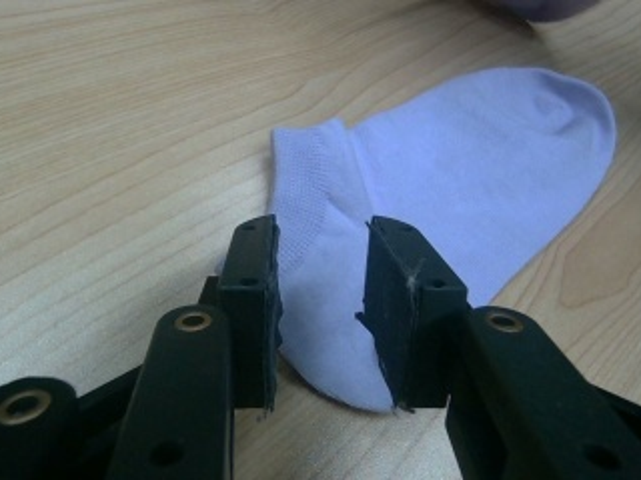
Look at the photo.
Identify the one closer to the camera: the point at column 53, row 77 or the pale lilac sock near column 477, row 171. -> the point at column 53, row 77
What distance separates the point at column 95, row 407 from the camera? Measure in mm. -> 59 mm
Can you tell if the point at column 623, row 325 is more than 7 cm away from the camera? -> yes
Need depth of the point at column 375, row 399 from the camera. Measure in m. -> 0.118 m
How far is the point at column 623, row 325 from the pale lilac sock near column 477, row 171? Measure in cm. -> 7.4 cm
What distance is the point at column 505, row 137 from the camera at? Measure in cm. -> 19.3 cm
